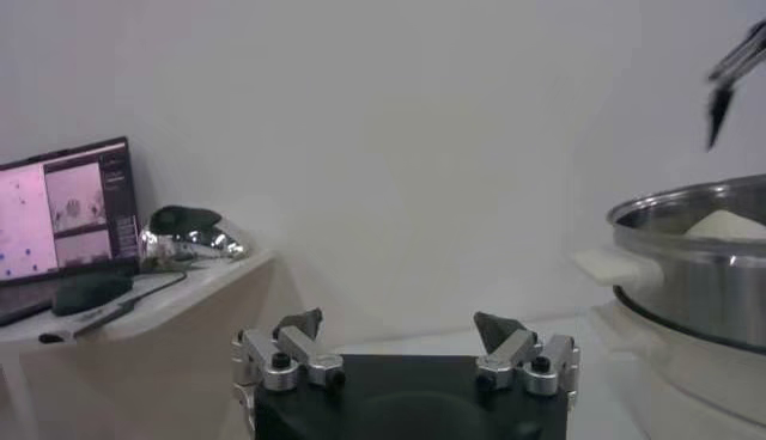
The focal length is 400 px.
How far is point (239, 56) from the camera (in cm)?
71.4
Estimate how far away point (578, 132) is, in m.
0.639
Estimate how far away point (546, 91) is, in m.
0.638
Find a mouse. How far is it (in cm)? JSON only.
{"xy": [89, 291], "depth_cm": 51.1}
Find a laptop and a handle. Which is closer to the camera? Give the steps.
Laptop: pixel (67, 194), depth: about 77.7 cm
Handle: pixel (615, 268), depth: about 31.8 cm
Comparison: 31.8 < 77.7
Closer: handle
